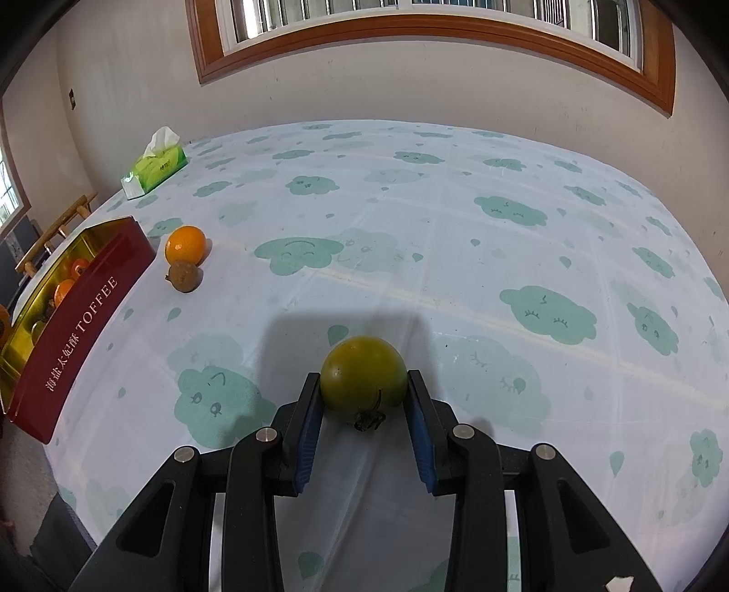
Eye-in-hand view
Find which of the surface at (317,187) and the brown fruit at (183,277) lies farther from the camera. Answer in JSON.

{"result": "surface at (317,187)"}

Find which of the surface at (432,405) and the cloud-print cloth at (456,237) lies farther from the camera. Answer in JSON.

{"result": "cloud-print cloth at (456,237)"}

Find which of the surface at (368,113) and the green tomato at (363,380) lies farther from the camera. Answer in JSON.

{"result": "surface at (368,113)"}

Find which of the surface at (492,160) and the surface at (550,202) lies farther from the camera. Answer in JSON.

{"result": "surface at (492,160)"}

how far is the cloud-print cloth at (456,237) from the green tomato at (363,380) in real life
I need it in inches. Answer in JSON.

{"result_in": 5.7}

